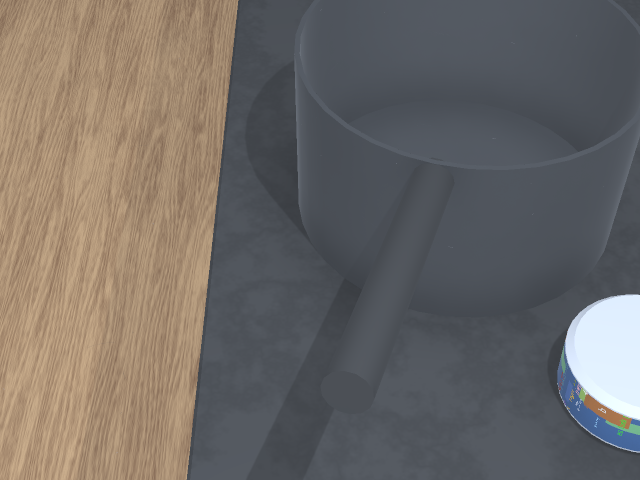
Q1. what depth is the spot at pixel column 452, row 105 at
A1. The distance between the lens and the spot at pixel column 452, row 105 is 80.3 centimetres.

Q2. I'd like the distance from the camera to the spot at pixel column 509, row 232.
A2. The spot at pixel column 509, row 232 sits 62.7 centimetres from the camera.

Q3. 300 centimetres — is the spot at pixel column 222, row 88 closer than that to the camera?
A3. Yep.

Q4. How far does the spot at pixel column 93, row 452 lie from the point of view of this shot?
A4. The scene depth at the spot at pixel column 93, row 452 is 143.3 centimetres.

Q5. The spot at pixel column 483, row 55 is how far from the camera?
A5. Along the camera's viewing axis, the spot at pixel column 483, row 55 is 77.8 centimetres out.

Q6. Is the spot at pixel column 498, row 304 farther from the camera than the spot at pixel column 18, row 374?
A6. Nope.

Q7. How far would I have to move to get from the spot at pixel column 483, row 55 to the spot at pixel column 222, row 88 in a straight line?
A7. Straight-line distance, the spot at pixel column 483, row 55 to the spot at pixel column 222, row 88: 118.8 centimetres.

